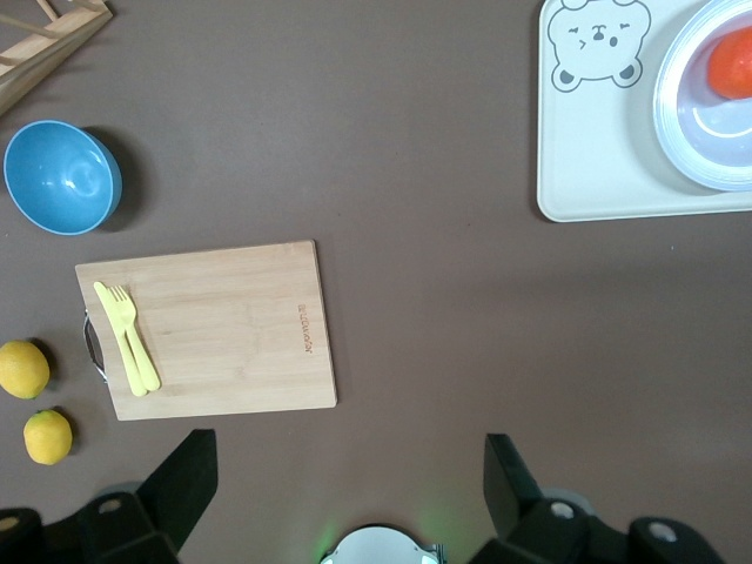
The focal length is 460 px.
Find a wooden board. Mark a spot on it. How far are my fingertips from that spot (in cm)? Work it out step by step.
Where the fingertips would meet: at (351, 459), depth ≈ 16.4 cm
Wooden board: at (230, 322), depth ≈ 62.4 cm
Forward = object depth − fingertip depth = 62.4 − 16.4 = 46.0 cm
Right of the fingertips ≈ -19.4 cm
Down from the fingertips ≈ -1.4 cm
Total distance = √(forward² + right² + down²) = √(46.0² + (-19.4)² + (-1.4)²) = 49.9 cm
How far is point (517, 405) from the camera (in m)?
0.65
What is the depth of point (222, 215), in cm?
60.0
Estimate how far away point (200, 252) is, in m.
0.60
